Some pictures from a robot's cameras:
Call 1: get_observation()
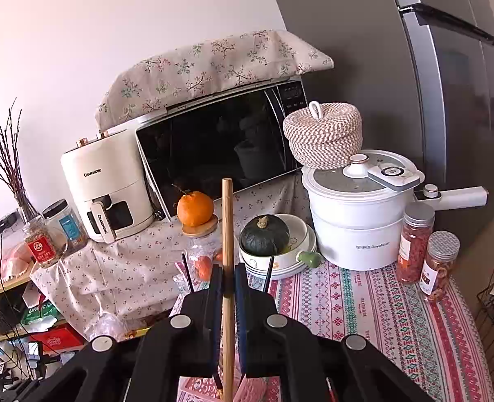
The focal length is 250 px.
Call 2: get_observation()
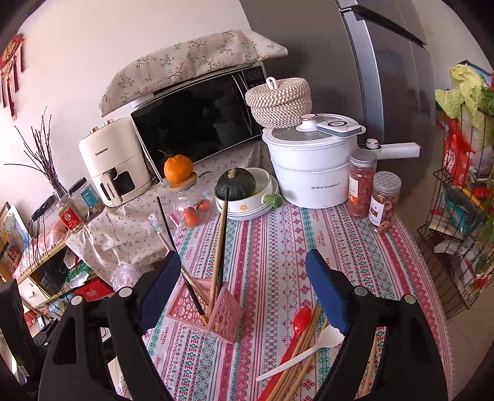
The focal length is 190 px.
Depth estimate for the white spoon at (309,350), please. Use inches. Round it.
8
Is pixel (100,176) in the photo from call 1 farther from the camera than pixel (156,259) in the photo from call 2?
No
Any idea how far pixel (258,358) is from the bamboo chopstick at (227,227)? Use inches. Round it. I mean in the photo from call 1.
3
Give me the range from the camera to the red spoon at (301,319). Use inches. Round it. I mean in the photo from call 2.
10
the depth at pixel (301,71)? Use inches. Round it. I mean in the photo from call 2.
23
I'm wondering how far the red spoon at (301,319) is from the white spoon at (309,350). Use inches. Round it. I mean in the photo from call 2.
2
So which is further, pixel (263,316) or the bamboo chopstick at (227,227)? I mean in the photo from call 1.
bamboo chopstick at (227,227)
